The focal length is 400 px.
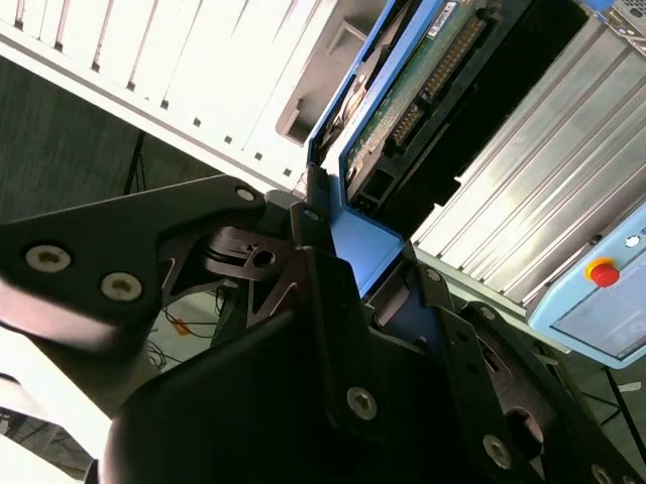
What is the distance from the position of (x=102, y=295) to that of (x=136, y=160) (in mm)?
1210

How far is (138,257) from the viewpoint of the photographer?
0.245 ft

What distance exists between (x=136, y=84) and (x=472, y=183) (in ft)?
1.333

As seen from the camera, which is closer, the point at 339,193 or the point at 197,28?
the point at 339,193

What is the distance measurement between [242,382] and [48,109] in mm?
1462

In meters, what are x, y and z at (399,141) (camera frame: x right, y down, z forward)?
(0.024, -0.030, 0.122)

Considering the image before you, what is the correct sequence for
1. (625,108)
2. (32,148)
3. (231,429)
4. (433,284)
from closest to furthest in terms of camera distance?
(231,429)
(433,284)
(625,108)
(32,148)

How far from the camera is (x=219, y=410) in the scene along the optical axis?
0.197 feet

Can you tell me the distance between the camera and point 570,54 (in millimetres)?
411

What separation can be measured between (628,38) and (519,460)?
0.473m

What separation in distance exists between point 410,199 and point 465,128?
0.088 feet

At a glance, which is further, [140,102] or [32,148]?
[32,148]

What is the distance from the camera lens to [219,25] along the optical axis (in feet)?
1.328

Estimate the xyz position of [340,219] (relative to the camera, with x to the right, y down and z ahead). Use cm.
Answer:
(0.6, -0.6, 12.7)

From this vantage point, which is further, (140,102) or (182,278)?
(140,102)

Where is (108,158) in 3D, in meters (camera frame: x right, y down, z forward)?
(-0.690, -0.261, 1.282)

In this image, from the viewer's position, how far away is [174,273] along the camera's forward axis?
94 millimetres

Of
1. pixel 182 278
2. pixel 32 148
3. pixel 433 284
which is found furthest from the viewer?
pixel 32 148

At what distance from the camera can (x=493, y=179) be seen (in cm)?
48.7

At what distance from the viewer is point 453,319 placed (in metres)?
0.102

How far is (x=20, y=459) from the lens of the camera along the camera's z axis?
300mm

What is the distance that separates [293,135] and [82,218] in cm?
38.4

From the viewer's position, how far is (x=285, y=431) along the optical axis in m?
0.062
